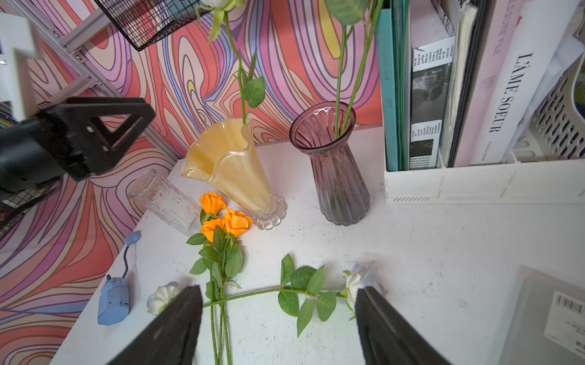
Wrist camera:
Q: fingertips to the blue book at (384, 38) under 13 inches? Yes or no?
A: Yes
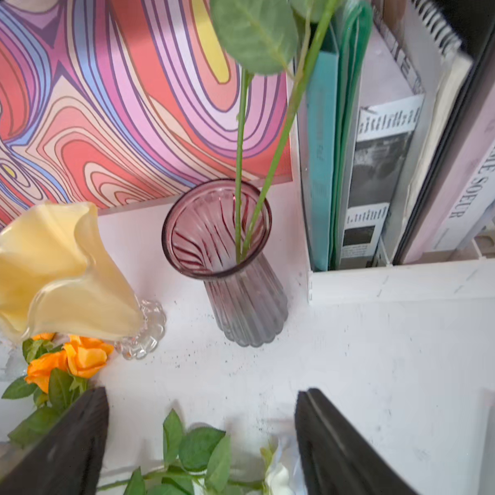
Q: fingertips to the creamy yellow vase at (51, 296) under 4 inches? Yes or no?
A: No
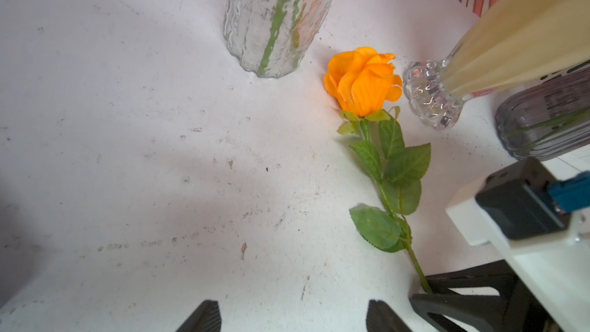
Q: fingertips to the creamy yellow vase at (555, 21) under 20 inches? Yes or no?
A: Yes
